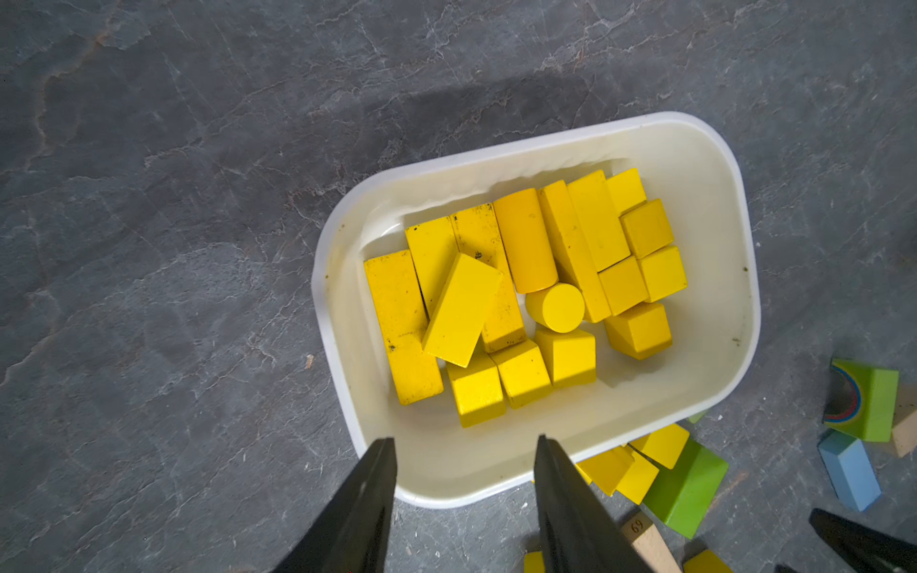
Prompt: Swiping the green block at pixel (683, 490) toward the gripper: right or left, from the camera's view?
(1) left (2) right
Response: 1

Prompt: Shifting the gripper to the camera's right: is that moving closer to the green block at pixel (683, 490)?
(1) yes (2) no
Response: 1

